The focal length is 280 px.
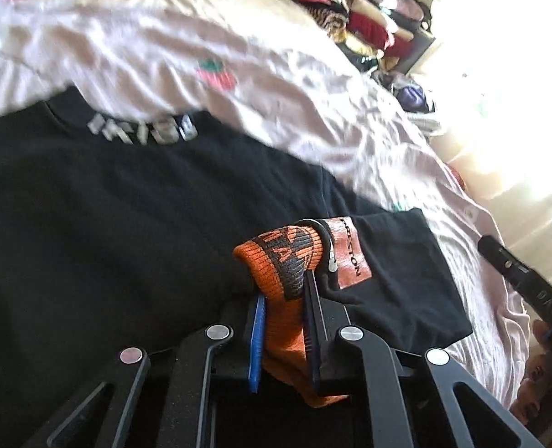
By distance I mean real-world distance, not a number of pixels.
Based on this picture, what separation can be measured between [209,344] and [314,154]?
267 millimetres

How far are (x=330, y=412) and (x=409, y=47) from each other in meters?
1.98

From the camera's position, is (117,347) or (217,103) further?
(217,103)

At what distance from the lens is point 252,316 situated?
0.09 m

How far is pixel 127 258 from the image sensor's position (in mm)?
147

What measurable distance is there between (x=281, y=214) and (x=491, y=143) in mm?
1663

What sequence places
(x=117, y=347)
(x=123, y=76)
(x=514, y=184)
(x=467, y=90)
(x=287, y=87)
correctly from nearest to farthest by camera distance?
(x=117, y=347) < (x=123, y=76) < (x=287, y=87) < (x=514, y=184) < (x=467, y=90)

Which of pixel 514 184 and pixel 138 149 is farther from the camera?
pixel 514 184

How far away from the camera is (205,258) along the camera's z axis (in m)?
0.17

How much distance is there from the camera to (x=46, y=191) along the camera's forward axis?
13.6 centimetres

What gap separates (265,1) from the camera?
83.8cm

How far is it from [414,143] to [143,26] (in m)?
0.52

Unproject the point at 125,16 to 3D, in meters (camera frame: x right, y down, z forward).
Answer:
(-0.227, -0.305, 0.287)

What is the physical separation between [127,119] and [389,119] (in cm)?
48.0

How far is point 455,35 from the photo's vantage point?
3.913ft

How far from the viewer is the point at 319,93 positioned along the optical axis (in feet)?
1.33

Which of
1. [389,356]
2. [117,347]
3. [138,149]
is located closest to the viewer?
[389,356]

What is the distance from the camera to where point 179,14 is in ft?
1.15

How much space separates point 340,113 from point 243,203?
0.27 meters

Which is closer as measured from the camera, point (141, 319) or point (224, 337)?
point (224, 337)

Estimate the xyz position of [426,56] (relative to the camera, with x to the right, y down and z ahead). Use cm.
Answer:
(97.5, -107.6, 139.1)

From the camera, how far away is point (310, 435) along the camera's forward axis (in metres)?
0.13

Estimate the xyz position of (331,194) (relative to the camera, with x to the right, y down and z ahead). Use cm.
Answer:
(5.4, -2.8, 26.9)
